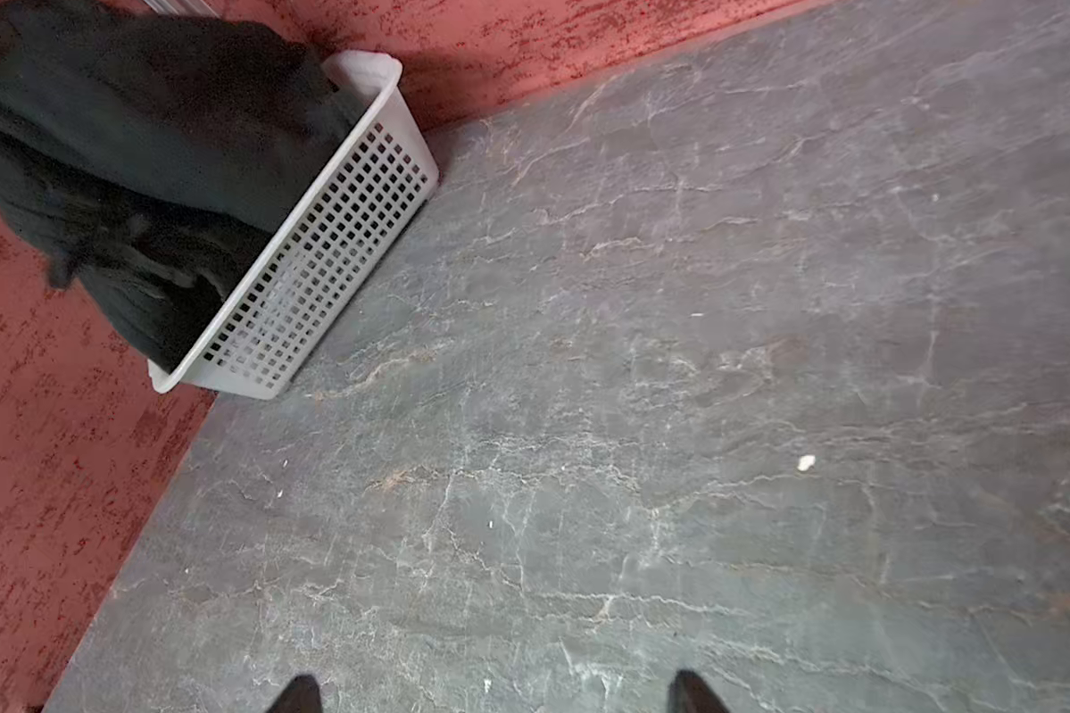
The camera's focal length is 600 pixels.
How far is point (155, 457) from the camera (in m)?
0.736
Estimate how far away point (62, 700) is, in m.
0.611
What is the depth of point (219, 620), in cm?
49.2
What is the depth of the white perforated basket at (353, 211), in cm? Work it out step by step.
Actual size ≈ 29.7 cm
Opposite edges: (224, 391), (398, 92)
Size in the image = √((398 - 224)² + (391 - 92)²) = 346 px
Distance from the camera = focal length × actual size / size in the image = 600 × 29.7 / 346 = 51.5 cm
